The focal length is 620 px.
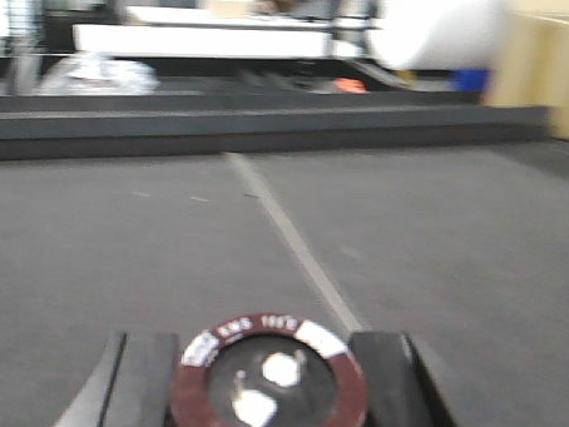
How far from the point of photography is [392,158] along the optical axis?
46.69 inches

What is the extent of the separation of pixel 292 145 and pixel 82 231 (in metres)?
0.502

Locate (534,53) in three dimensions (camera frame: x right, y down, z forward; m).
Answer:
(0.556, -0.358, 1.413)

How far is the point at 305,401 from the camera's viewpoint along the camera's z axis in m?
0.094

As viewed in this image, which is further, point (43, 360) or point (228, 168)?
point (228, 168)

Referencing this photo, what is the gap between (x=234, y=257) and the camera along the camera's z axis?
820mm

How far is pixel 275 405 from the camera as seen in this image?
9.3 cm

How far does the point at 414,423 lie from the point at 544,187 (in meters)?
1.102

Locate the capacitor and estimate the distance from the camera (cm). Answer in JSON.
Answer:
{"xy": [270, 391], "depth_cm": 9.5}

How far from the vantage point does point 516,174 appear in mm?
1151

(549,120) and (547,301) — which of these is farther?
(549,120)

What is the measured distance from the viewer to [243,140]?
3.924 feet

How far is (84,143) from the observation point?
1.073 metres

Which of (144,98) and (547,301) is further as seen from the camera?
(144,98)

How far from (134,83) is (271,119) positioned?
1.387ft

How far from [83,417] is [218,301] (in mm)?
643

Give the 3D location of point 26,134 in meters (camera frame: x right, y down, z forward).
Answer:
(-0.416, -0.128, 0.996)

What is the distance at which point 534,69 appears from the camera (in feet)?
4.663
